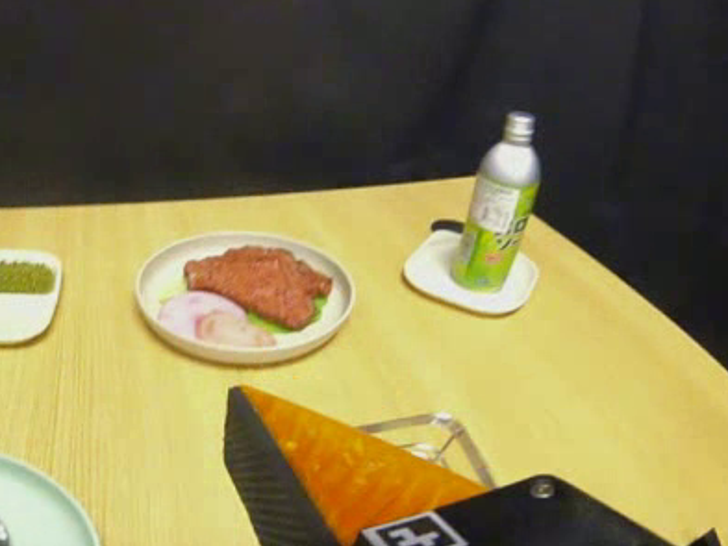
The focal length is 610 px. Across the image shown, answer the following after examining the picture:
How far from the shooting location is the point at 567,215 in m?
1.116

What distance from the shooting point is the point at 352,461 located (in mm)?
126

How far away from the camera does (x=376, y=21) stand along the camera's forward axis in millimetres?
783

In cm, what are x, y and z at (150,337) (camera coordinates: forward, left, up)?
(50.8, 18.1, -6.8)

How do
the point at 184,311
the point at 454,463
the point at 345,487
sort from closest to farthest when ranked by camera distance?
the point at 345,487 → the point at 454,463 → the point at 184,311

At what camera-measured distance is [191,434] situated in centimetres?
41.9

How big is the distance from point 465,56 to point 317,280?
506 mm

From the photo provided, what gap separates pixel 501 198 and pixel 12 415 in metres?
0.463

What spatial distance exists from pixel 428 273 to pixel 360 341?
140 mm

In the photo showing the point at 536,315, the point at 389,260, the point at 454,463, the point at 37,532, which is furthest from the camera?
the point at 389,260

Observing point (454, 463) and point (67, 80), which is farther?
point (67, 80)

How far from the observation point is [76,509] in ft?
0.988

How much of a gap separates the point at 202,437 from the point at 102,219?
1.347ft

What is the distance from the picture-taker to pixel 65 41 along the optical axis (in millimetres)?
639

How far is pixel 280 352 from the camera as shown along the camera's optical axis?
48.9 centimetres

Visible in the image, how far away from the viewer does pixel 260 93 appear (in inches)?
30.63

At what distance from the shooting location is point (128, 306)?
54.3cm

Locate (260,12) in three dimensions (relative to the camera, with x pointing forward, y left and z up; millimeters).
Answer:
(714, 114, 382)

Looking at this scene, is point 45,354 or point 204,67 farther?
point 204,67

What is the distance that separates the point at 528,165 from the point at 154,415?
0.400 m

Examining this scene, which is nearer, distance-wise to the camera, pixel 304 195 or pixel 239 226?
pixel 239 226

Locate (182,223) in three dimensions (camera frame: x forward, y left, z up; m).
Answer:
(0.716, 0.222, 0.070)

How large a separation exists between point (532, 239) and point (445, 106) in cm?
28.4
